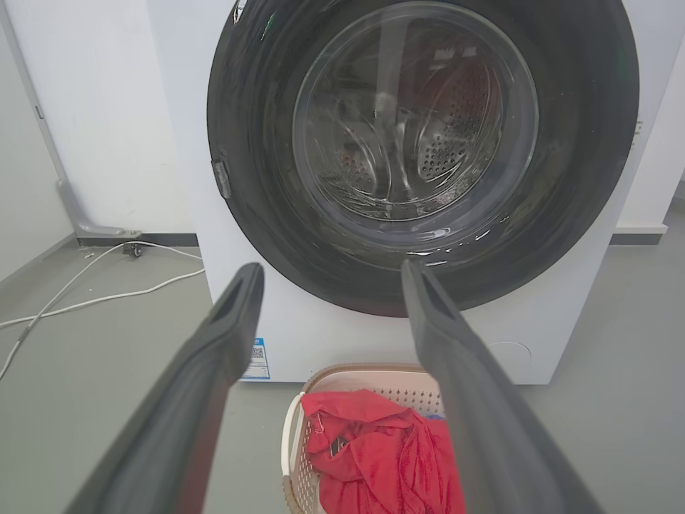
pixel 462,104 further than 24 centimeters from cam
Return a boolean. True
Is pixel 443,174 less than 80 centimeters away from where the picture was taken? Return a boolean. True
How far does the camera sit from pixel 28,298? Roughly 97.3 centimeters
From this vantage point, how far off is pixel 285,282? Roughly 54.8 centimeters
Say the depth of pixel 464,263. Roughly 47.9 centimeters
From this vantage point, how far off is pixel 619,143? Roughly 37.7 centimeters
